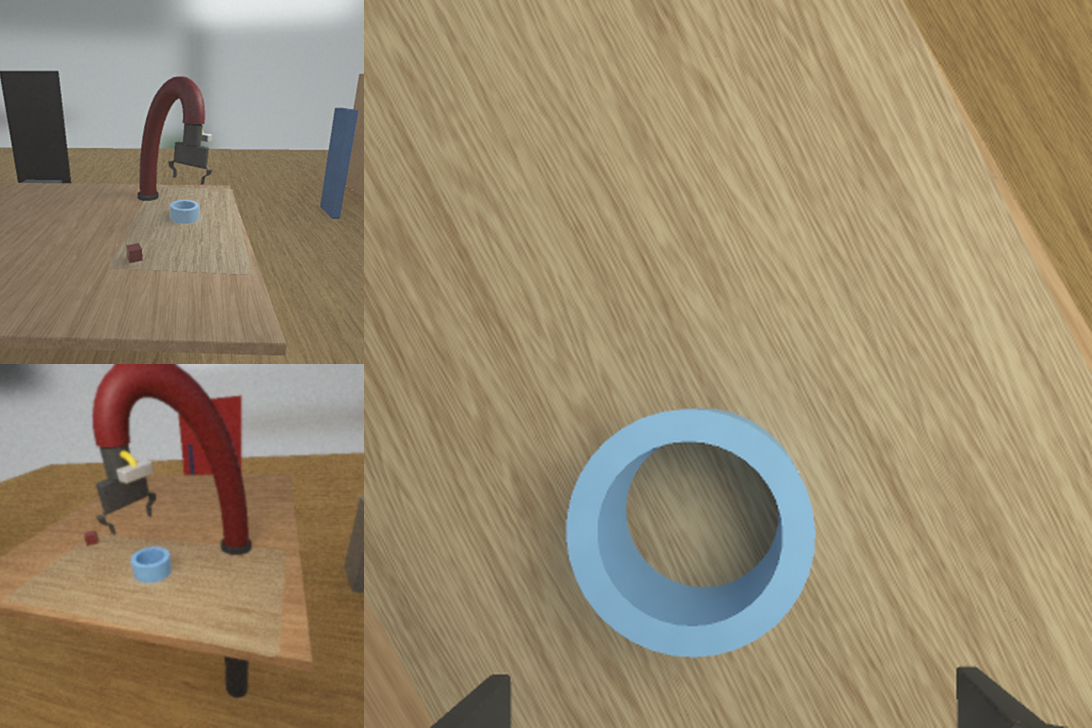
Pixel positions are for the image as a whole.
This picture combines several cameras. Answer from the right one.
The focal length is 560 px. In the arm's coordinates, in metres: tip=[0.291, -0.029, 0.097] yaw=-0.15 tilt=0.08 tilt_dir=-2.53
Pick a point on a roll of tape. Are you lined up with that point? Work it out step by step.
Roll of tape: at (666, 600)
Where the gripper would land: (749, 542)
Gap right in the image ≈ -0.037 m
Gap up in the image ≈ -0.020 m
Image right, in the arm's axes = (cos(yaw), sin(yaw)) = (cos(-0.15), sin(-0.15)) = (0.989, -0.149)
Image up, in the arm's axes = (-sin(yaw), cos(yaw)) = (0.149, 0.989)
Move = gap right × image right + gap up × image up = -0.037 × (0.989, -0.149) + (-0.020) × (0.149, 0.989) = (-0.040, -0.014) m
Goal = tip + move = (0.291, -0.029) + (-0.040, -0.014) = (0.251, -0.043) m
Distance to move = √((-0.040)² + (-0.014)²) = 0.042 m
Lined up (within 0.02 m)? 0.042 ≥ 0.02, so no
